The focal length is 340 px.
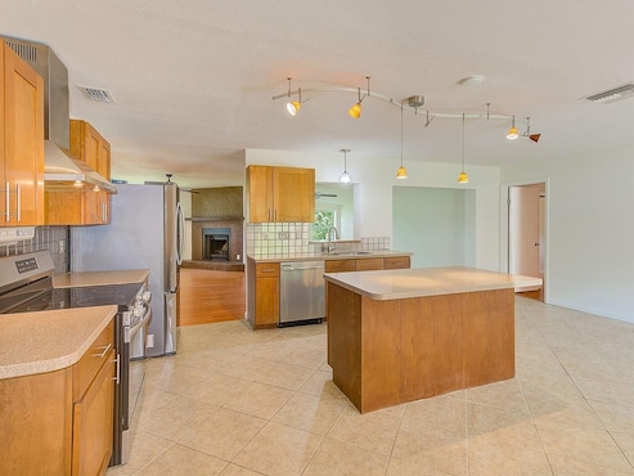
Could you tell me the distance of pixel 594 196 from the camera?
4.77 metres

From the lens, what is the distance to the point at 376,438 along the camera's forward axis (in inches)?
84.6

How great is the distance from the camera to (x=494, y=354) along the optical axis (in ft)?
9.31

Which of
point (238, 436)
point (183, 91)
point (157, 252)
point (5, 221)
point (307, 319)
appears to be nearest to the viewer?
point (5, 221)

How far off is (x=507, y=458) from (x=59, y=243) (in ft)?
12.6

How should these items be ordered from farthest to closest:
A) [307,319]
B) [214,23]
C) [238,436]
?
[307,319] → [238,436] → [214,23]

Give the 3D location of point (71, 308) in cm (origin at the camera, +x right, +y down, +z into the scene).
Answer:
(-136, 39, 193)

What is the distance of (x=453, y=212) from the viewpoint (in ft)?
23.5

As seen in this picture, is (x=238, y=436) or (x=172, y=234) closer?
(x=238, y=436)

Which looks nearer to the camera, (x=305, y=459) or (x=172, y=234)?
(x=305, y=459)

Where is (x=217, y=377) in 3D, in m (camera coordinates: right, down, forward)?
(-0.85, 1.19, 2.98)

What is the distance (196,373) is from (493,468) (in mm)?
2326

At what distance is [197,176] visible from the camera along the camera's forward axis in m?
7.67

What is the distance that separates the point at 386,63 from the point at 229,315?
3.94 m

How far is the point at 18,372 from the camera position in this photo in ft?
3.99

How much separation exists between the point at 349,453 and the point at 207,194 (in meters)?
8.61

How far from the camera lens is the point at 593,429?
2204 mm

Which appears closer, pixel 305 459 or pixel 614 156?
pixel 305 459

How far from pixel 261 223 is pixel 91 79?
2.48 meters

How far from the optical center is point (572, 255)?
5.09m

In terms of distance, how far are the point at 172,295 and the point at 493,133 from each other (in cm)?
385

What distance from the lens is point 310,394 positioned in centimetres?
270

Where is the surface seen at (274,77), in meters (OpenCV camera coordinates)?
(-0.29, -1.11, 2.36)
